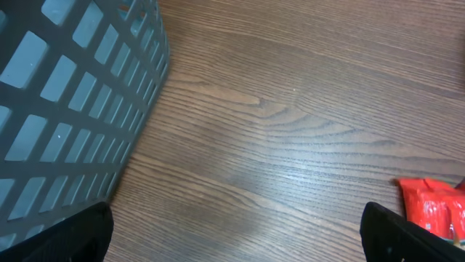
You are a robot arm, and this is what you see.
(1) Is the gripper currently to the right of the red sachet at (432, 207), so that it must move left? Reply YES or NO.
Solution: NO
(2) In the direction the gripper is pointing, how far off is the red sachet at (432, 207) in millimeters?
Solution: 128
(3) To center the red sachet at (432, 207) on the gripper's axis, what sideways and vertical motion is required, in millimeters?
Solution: right by 224, then down by 120
